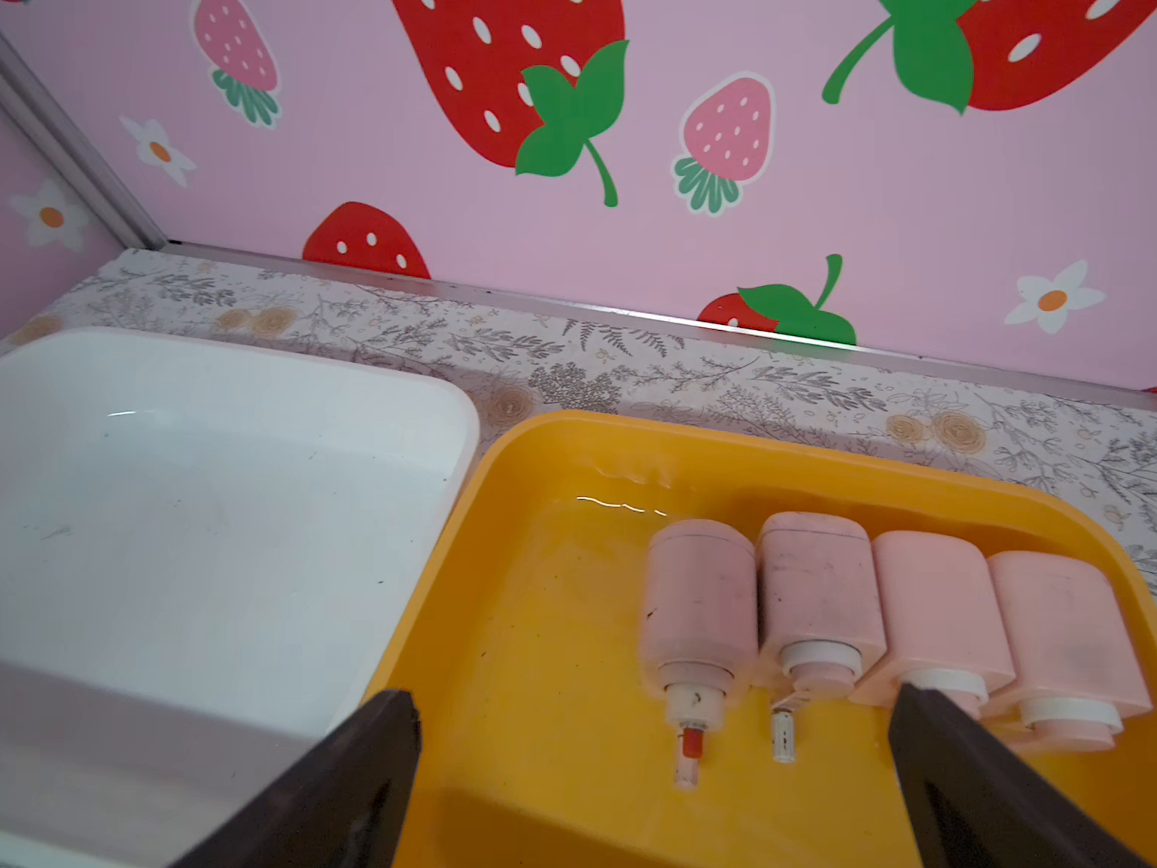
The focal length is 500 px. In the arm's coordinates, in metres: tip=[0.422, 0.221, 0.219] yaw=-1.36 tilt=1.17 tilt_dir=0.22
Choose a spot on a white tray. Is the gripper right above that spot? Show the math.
White tray: at (200, 501)
Going straight down, the gripper lands at: (662, 831)
Gap right in the picture: about -0.330 m
Gap up in the picture: about 0.176 m
Picture right, in the arm's axes = (cos(yaw), sin(yaw)) = (cos(-1.36), sin(-1.36)) = (0.209, -0.978)
Picture up, in the arm's axes = (-sin(yaw), cos(yaw)) = (0.978, 0.209)
Move = gap right * picture right + gap up * picture up = -0.330 * (0.209, -0.978) + 0.176 * (0.978, 0.209) = (0.103, 0.360) m
Goal = tip + move = (0.422, 0.221) + (0.103, 0.360) = (0.525, 0.581) m
Distance to move = sqrt(0.103^2 + 0.360^2) = 0.374 m
Lined up (within 0.02 m)? 0.374 >= 0.02, so no
